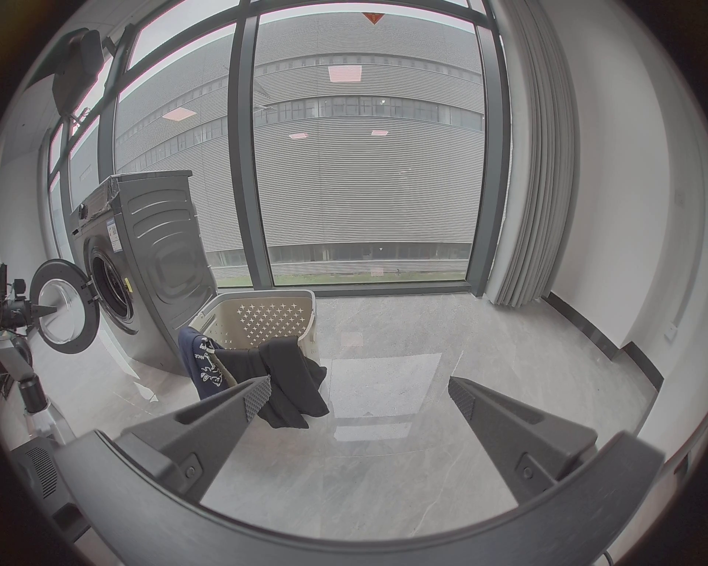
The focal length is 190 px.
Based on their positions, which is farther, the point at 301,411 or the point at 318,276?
the point at 318,276

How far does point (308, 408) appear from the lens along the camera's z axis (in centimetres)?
44.5

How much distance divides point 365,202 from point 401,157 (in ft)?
1.14

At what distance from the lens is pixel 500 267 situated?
1.04 m

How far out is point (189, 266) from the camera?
670 millimetres

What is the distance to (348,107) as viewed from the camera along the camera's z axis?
0.83 m

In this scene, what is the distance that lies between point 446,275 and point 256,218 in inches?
53.60

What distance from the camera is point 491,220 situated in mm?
1011

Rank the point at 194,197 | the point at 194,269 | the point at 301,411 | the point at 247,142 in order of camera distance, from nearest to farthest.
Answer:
the point at 301,411 < the point at 194,269 < the point at 247,142 < the point at 194,197

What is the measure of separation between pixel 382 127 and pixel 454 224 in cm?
76.5

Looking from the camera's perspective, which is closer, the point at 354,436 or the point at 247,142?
the point at 354,436

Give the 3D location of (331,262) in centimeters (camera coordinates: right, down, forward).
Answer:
(-15.6, -13.8, 127.3)

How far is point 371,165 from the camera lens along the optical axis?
3.257ft

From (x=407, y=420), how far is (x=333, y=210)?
3.640 feet

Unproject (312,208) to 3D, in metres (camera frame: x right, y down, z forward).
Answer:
(-0.257, -0.449, 1.100)

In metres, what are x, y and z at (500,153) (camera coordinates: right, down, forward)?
(0.840, -0.743, 0.796)

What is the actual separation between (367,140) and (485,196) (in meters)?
0.83

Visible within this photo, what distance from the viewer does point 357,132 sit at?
89.9 cm

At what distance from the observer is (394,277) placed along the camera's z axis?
4.435 feet

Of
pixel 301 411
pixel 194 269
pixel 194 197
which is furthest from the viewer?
pixel 194 197

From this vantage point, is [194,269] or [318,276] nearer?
[194,269]

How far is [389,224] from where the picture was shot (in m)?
1.17

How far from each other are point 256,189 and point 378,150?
2.465 feet
